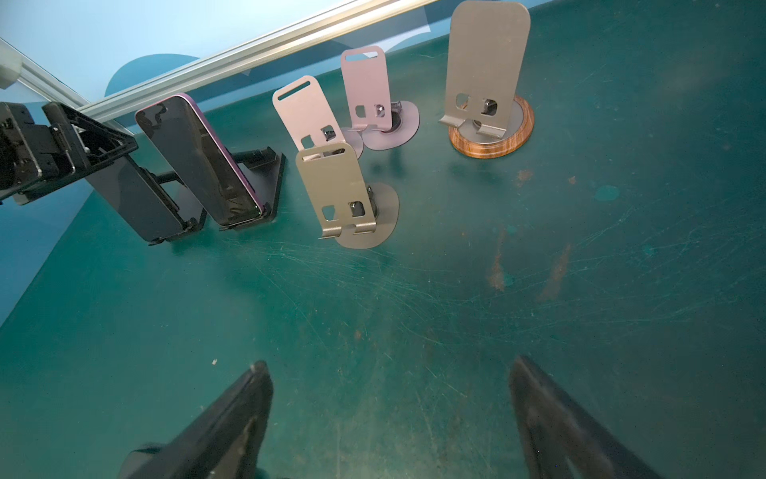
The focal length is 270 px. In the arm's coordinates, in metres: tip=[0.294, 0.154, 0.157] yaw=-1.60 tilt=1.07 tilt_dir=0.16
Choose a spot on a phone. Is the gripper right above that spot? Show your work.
Phone: pixel (174, 123)
Where the gripper would land: (442, 390)
Offset right in the picture ≈ -0.235 m
Offset up in the picture ≈ 0.224 m
Picture right, in the arm's axes = (cos(yaw), sin(yaw)) = (cos(-1.60), sin(-1.60)) = (-0.029, -1.000)
Picture up, in the arm's axes = (-sin(yaw), cos(yaw)) = (1.000, -0.029)
Move = offset right · picture right + offset up · picture up = -0.235 · (-0.029, -1.000) + 0.224 · (1.000, -0.029) = (0.231, 0.229) m
Goal = tip + move = (0.294, 0.154) + (0.231, 0.229) = (0.525, 0.383) m
Distance to move = √(0.231² + 0.229²) = 0.325 m
Lined up (within 0.02 m)? 0.325 ≥ 0.02, so no
